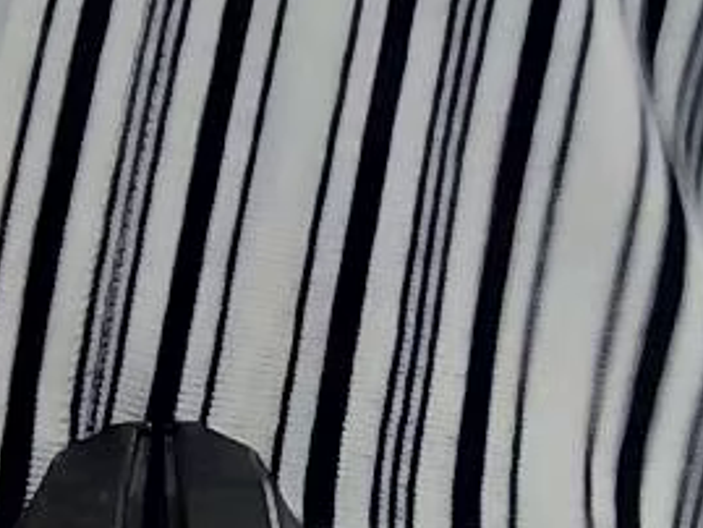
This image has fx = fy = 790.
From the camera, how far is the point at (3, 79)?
It's 10.4 centimeters away.
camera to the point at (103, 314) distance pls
9.8 centimeters from the camera.
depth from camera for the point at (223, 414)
The camera is 9.9 centimeters from the point at (223, 414).
